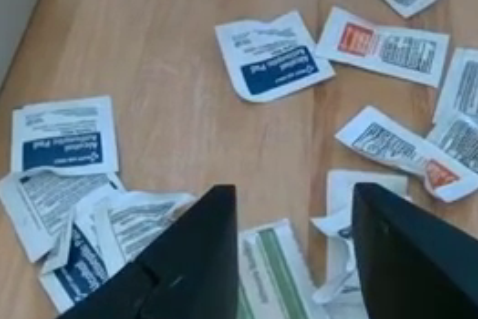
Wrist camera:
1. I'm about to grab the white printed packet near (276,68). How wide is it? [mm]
Close to 47 mm.
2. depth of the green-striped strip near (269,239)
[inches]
9.8 in from the camera.
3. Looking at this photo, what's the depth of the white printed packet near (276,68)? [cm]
Roughly 30.5 cm.
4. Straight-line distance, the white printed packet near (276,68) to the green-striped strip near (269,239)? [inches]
I get 3.7 in.
